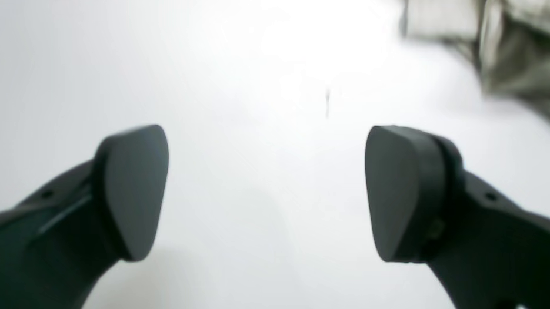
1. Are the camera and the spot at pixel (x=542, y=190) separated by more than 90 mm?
yes
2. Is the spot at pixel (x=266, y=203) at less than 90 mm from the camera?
no
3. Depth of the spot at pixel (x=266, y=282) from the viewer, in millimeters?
179 mm, roughly.
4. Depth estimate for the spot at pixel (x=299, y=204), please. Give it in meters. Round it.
The spot at pixel (x=299, y=204) sits about 0.20 m away.
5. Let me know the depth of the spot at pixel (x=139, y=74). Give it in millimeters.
Estimated at 280 mm.
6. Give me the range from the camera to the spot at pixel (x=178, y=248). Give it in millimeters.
The camera is 194 mm from the spot at pixel (x=178, y=248).
